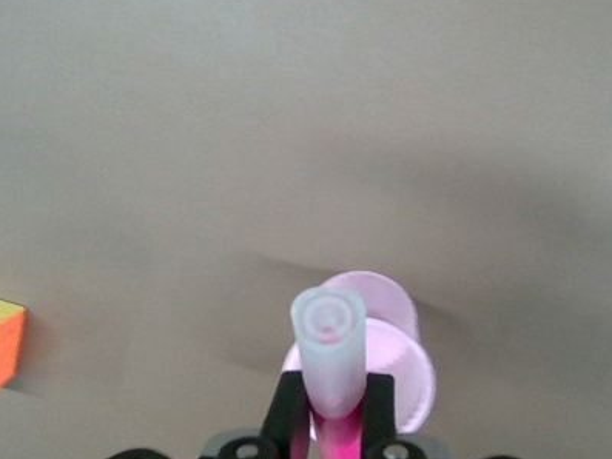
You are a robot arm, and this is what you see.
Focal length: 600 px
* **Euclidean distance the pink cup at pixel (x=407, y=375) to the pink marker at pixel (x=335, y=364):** 299 mm
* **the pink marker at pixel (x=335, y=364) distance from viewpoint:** 127 mm
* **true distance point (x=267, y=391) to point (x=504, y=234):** 218 mm
